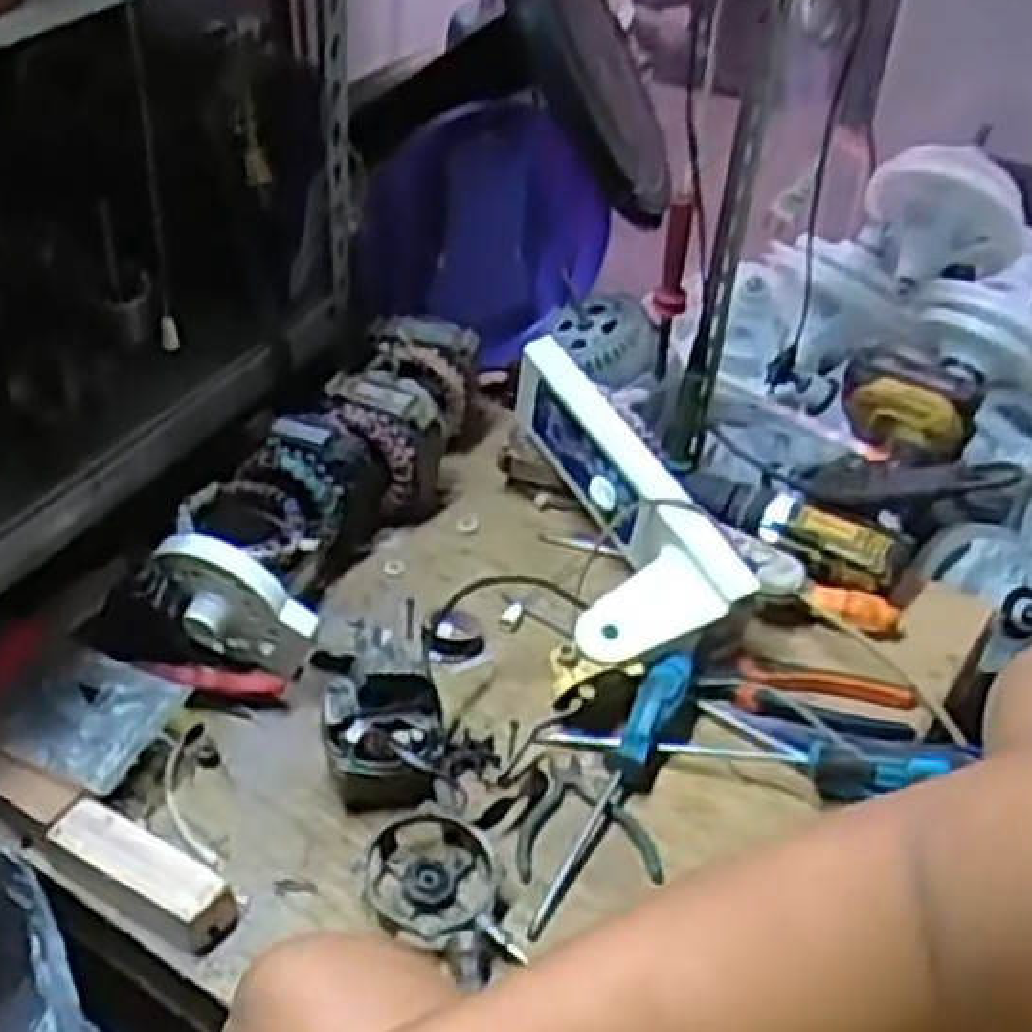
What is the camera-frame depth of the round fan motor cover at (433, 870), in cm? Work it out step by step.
Edges: (361, 891), (504, 892)
Real span across the view: about 9.3 cm
Span in the image = sqrt((504 - 361)^2 + (892 - 891)^2) = 143 px
Focal length: about 1280 px
Depth = focal length * real span / span in the image = 1280 * 9.3 / 143 = 83.2 cm
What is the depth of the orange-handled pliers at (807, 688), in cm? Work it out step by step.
Edges: (710, 675), (916, 712)
Real span across the view: about 16.0 cm
Span in the image = sqrt((916 - 710)^2 + (712 - 675)^2) = 209 px
Depth = focal length * real span / span in the image = 1280 * 16.0 / 209 = 98.0 cm
